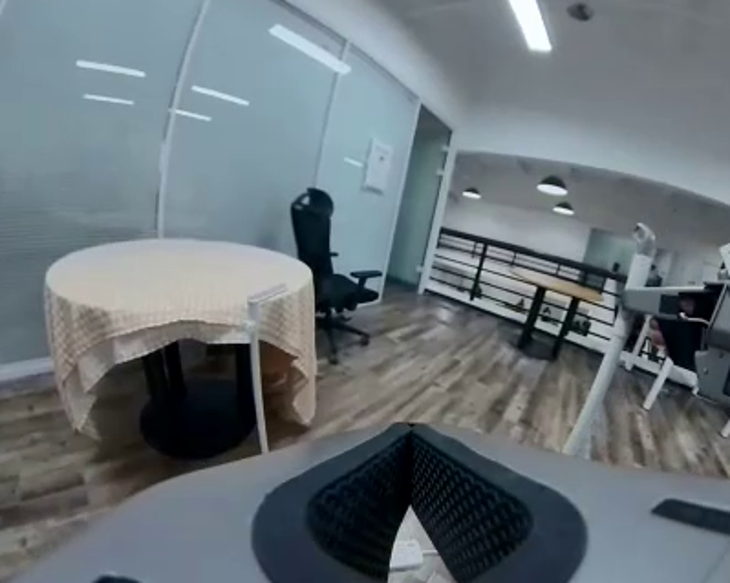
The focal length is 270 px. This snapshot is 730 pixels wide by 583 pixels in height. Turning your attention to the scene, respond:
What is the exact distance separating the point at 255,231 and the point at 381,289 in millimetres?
1684

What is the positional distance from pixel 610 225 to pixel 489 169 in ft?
7.782

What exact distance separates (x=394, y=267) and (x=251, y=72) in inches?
113.75

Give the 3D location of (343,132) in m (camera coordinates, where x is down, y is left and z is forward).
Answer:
(-1.311, 0.209, 2.114)

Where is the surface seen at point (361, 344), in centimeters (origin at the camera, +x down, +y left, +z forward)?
(42.3, 3.3, 218.9)

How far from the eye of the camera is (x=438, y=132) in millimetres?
3267

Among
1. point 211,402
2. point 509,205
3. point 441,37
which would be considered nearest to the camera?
point 211,402

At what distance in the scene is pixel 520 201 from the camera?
4413mm

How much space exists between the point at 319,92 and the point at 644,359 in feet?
13.956

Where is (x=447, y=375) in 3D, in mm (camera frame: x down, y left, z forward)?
(618, -588, 1901)

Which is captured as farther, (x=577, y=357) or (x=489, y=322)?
(x=489, y=322)

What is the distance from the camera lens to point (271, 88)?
157.5 cm

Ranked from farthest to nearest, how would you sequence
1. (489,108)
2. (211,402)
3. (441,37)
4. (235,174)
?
1. (489,108)
2. (441,37)
3. (235,174)
4. (211,402)

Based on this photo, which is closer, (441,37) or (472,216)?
(441,37)

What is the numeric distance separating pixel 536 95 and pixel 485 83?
75.1 cm

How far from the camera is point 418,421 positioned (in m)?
1.420

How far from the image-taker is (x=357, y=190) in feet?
8.100

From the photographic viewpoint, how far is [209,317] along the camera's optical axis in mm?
646

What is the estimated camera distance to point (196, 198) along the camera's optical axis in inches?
60.01

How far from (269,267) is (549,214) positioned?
4.889 meters

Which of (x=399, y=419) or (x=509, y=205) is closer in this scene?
(x=399, y=419)

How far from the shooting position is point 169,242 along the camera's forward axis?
1.282 metres

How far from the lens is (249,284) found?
89.1 cm
